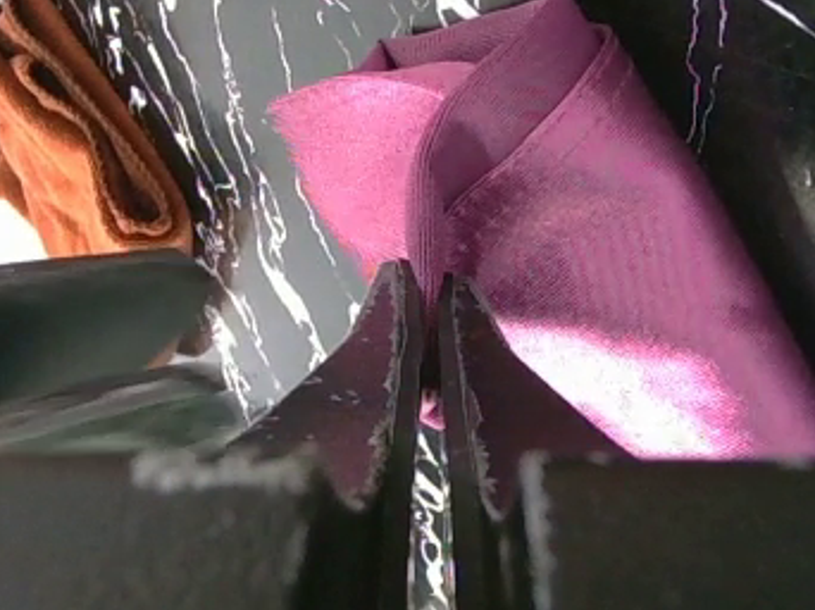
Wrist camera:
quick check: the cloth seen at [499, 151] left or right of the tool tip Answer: right
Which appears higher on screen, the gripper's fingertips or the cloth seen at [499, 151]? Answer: the cloth seen at [499, 151]
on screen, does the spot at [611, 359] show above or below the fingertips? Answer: below
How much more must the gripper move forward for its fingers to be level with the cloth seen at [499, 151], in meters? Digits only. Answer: 0.012
